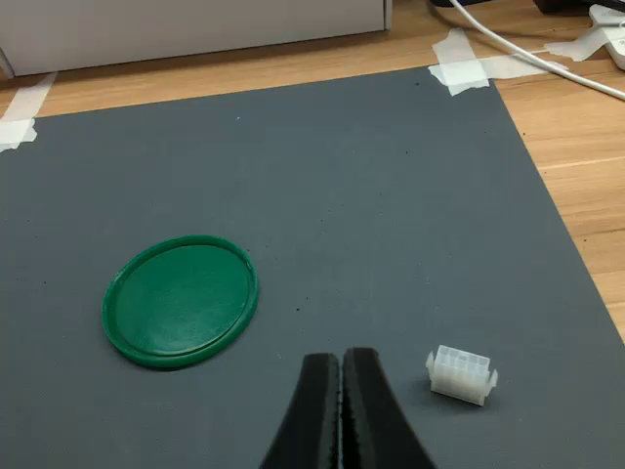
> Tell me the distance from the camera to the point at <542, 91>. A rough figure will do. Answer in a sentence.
The point at <542, 91> appears at a camera distance of 406 mm.
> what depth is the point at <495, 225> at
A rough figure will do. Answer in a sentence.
The range from the camera to the point at <495, 225> is 333 mm.
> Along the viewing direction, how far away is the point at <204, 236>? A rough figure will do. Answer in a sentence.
The camera depth at the point at <204, 236> is 347 mm.
